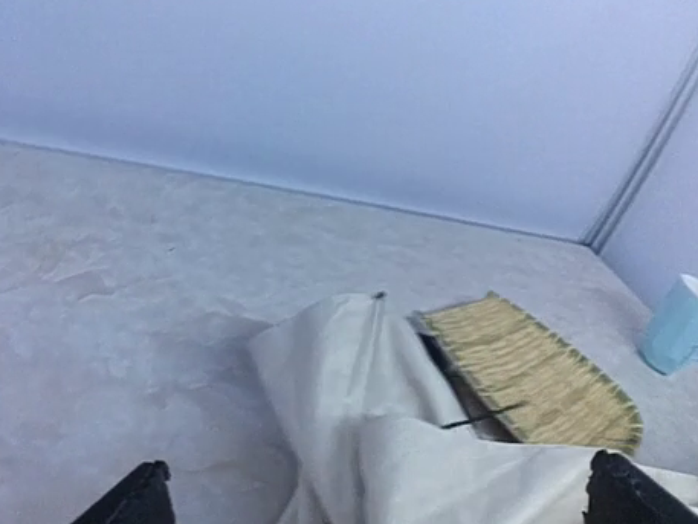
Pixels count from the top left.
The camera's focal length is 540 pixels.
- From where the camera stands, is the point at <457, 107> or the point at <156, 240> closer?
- The point at <156, 240> is closest.
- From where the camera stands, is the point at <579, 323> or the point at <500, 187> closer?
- The point at <579, 323> is closest.
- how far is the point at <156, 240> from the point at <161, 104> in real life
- About 16.1 centimeters.
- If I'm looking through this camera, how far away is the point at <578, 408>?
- Looks like 44.5 centimeters.
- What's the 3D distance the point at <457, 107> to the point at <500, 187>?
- They're about 16.5 centimeters apart.
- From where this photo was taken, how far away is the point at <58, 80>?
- Estimated at 44.8 centimeters.
